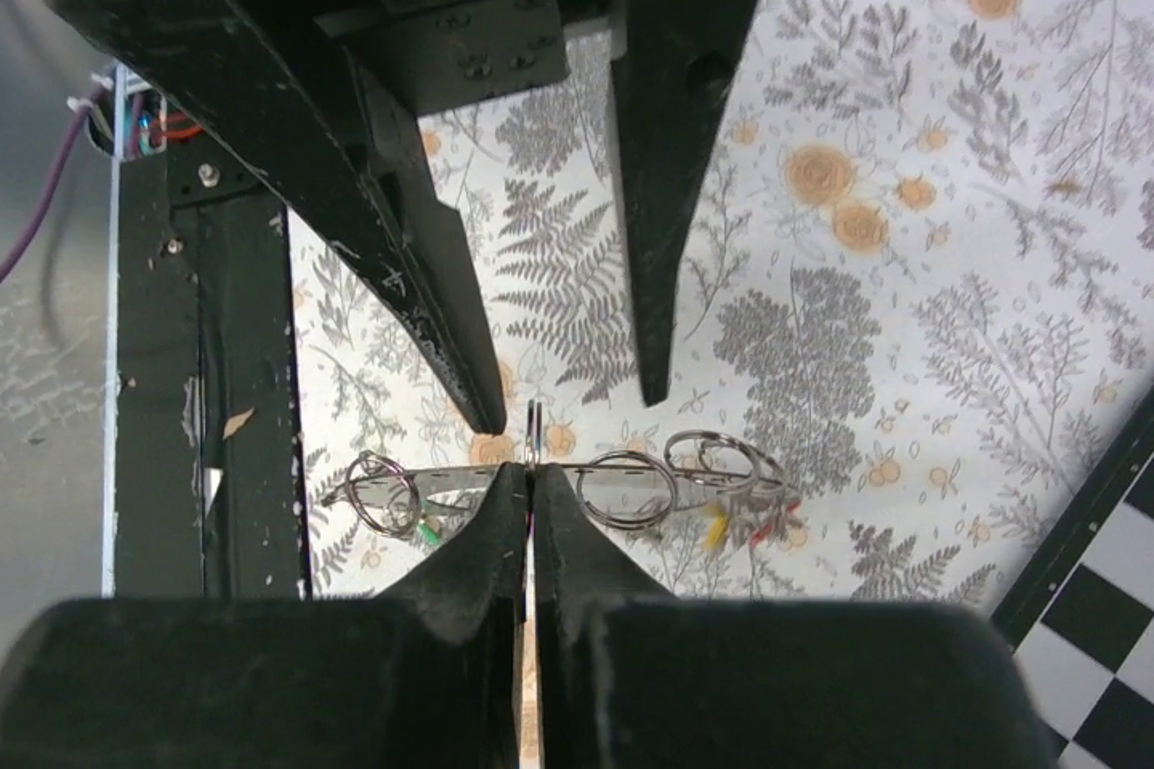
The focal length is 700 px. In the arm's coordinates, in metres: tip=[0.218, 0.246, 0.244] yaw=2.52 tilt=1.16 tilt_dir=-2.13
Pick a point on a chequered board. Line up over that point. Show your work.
Chequered board: at (1101, 616)
Going straight down, the gripper lands at: (604, 544)
Offset right in the image ~ 0.227 m
Offset up in the image ~ -0.038 m
Image right, in the arm's axes = (cos(yaw), sin(yaw)) = (cos(2.52), sin(2.52)) = (-0.813, 0.582)
Image up, in the arm's axes = (-sin(yaw), cos(yaw)) = (-0.582, -0.813)
Move = offset right * image right + offset up * image up = 0.227 * (-0.813, 0.582) + (-0.038) * (-0.582, -0.813) = (-0.162, 0.163) m
Goal = tip + move = (0.218, 0.246) + (-0.162, 0.163) = (0.056, 0.409) m
Distance to move = sqrt((-0.162)**2 + 0.163**2) = 0.230 m
Lined up to begin with (within 0.02 m)? 0.230 >= 0.02, so no
